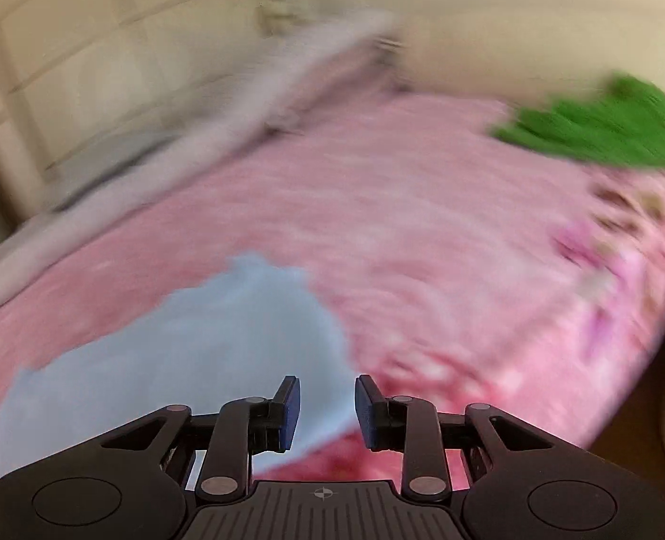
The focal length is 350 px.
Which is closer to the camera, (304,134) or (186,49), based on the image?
(304,134)

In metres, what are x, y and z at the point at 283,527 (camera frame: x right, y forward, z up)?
(-0.007, 0.045, -0.040)

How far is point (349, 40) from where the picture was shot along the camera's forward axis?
0.87 metres

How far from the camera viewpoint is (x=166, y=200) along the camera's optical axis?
2.643 feet

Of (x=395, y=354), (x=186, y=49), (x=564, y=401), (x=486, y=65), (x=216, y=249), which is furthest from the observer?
(x=186, y=49)

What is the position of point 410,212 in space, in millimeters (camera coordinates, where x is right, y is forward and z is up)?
(101, 452, 75)

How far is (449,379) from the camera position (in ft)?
0.78

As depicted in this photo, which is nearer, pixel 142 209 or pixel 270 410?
pixel 270 410

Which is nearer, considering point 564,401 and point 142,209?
point 564,401

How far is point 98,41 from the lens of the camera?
4.518 feet

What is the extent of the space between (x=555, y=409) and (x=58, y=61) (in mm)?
2441

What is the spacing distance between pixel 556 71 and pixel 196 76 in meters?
1.80

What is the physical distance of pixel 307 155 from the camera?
73.1cm

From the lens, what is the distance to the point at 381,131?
0.74 metres

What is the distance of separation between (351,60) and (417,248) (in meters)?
0.77

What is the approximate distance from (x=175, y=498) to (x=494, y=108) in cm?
89.1

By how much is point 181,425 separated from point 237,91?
3.132ft

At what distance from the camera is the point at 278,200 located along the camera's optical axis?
589 millimetres

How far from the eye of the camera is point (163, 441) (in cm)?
6.6

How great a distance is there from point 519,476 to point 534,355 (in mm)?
215

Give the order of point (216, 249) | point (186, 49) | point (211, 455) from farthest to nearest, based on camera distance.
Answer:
1. point (186, 49)
2. point (216, 249)
3. point (211, 455)

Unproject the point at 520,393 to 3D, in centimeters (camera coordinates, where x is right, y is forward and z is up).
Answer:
(13.1, 21.2, -8.2)

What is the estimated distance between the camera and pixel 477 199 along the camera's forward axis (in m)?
0.43
